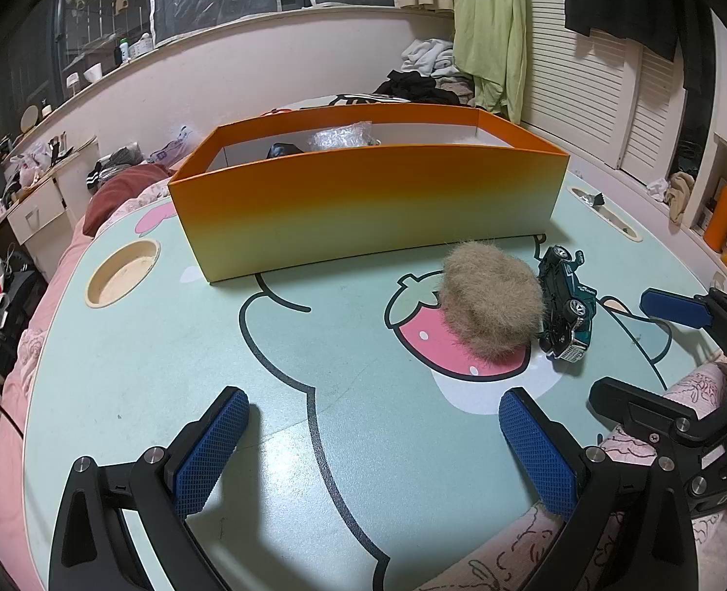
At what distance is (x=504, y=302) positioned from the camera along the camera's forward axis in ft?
0.39

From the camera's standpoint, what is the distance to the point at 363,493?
0.09 metres

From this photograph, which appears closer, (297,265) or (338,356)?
(338,356)

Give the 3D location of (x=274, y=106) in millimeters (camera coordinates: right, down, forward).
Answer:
(-413, -878, 1164)

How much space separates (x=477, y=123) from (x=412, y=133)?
0.07 metres

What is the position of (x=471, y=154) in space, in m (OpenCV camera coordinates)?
(0.058, -0.077, 0.145)

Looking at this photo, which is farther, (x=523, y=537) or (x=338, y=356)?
(x=338, y=356)

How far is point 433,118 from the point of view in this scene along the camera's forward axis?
23.7cm

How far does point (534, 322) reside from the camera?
0.12 meters

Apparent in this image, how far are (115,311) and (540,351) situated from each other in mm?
262

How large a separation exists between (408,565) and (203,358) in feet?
0.42

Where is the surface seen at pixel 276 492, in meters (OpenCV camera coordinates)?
(-0.032, 0.071, 0.090)

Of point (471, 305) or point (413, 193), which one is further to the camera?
point (413, 193)

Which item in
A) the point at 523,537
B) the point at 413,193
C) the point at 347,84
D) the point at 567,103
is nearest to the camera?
the point at 523,537

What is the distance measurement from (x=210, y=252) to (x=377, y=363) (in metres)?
0.11

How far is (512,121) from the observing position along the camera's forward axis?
0.94 metres

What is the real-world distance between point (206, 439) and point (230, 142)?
23.6 cm

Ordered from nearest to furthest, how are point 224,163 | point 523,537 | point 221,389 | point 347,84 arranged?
1. point 523,537
2. point 221,389
3. point 224,163
4. point 347,84

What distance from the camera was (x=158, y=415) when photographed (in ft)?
0.36

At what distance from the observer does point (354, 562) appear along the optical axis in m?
0.07

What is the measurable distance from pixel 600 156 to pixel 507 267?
3.413ft

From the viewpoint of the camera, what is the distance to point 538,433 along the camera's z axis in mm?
75

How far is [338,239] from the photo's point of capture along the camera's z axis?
0.17m
